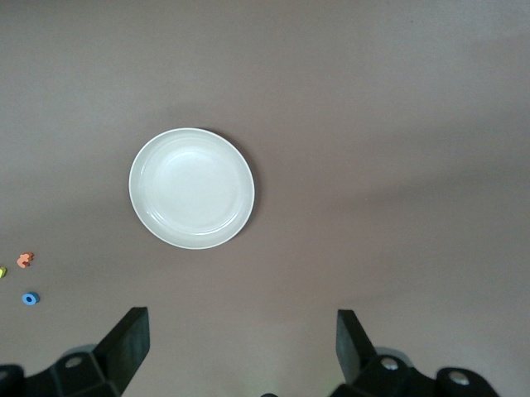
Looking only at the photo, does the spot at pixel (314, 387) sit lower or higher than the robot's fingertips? lower
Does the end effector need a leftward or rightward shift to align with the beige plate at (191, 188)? left
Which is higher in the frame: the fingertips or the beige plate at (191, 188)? the beige plate at (191, 188)
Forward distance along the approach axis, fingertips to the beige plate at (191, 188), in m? around 0.366 meters
